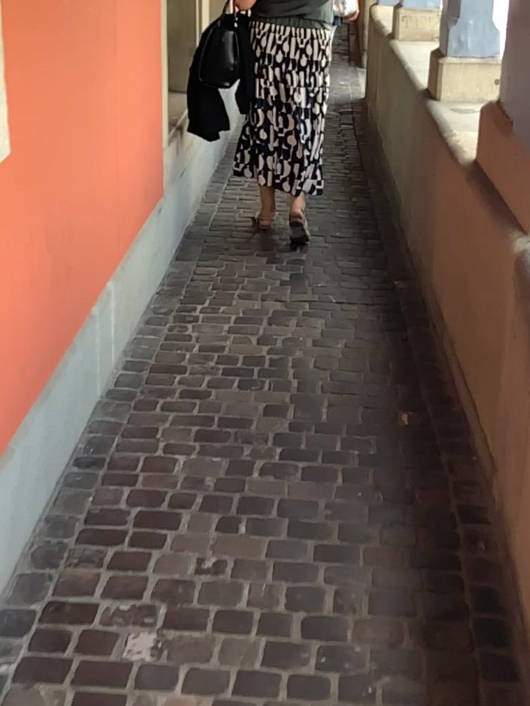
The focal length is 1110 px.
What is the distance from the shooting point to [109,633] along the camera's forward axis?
7.66 feet

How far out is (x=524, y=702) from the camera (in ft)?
6.94

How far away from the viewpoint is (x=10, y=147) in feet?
7.88

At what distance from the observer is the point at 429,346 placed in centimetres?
377

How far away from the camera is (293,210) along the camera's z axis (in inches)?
189

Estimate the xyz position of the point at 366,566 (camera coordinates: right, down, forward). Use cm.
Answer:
(23, 49, 259)

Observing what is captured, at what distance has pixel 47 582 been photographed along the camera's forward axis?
8.18 feet

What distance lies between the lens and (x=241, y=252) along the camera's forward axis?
186 inches

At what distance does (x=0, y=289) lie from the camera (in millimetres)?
2352

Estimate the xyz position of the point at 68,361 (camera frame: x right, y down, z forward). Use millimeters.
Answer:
(-526, 23, 3003)

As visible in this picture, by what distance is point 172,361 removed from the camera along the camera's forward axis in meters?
3.65
